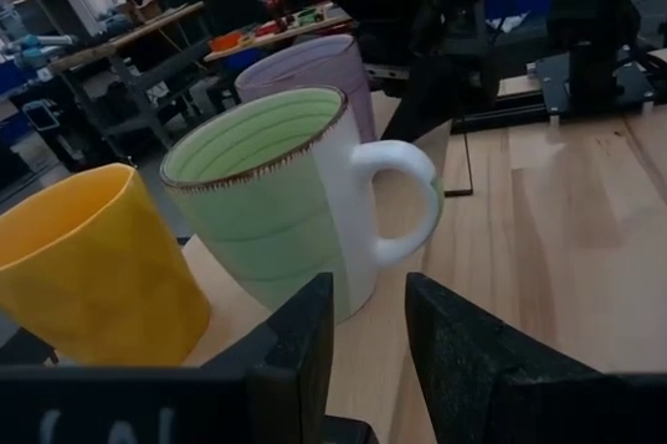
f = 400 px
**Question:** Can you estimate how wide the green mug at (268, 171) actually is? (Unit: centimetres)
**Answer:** 10.8

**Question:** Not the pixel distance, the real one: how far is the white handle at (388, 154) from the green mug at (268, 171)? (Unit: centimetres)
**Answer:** 4.9

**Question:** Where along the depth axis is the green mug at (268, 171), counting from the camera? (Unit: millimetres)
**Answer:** 142

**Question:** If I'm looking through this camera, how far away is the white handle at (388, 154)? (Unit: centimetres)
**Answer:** 16.2

